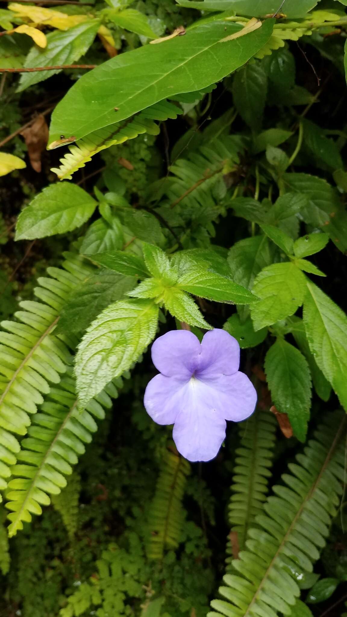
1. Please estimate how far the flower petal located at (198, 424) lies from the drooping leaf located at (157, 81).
5.3 inches
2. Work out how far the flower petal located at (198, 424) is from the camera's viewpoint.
6.7 inches
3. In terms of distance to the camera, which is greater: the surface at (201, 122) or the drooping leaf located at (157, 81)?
the surface at (201, 122)
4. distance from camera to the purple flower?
7.0 inches
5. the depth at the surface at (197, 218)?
10.2 inches
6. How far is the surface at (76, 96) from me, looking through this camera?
7.5 inches
